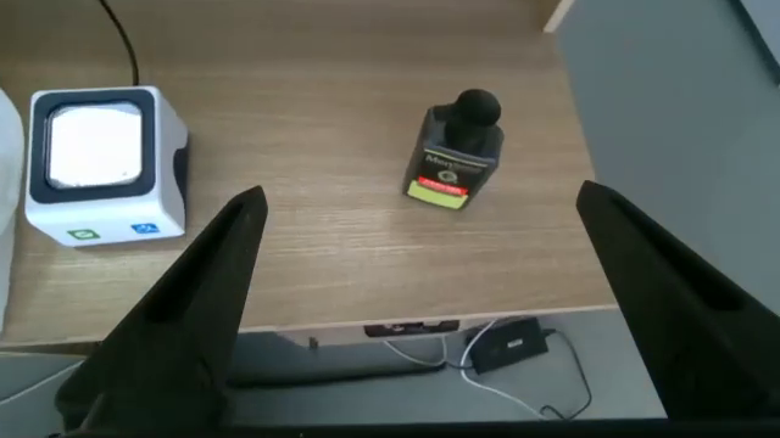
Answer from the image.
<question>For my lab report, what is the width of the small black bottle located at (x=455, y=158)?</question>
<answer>Approx. 6.4cm</answer>
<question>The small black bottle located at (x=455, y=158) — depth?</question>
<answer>Approx. 30.7cm</answer>
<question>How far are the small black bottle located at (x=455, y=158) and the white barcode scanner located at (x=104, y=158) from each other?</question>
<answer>Approx. 27.1cm</answer>
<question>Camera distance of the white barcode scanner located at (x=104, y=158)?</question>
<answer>Approx. 30.4cm</answer>
